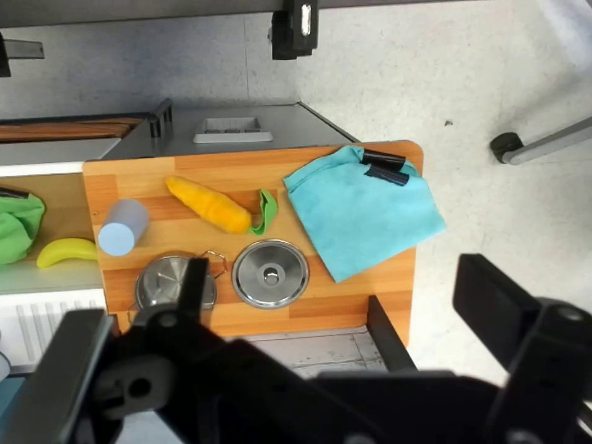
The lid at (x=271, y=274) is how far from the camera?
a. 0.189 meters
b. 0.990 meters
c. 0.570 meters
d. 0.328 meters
c.
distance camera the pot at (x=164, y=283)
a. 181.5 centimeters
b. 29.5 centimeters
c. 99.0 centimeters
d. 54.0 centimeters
d.
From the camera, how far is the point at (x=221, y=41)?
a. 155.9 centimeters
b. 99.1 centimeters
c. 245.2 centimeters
b.
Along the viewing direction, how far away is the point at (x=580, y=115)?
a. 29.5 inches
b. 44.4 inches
b.
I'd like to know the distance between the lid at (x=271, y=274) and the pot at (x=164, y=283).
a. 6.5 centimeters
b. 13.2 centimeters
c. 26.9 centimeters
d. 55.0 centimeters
b.
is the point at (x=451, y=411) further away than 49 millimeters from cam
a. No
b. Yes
b.
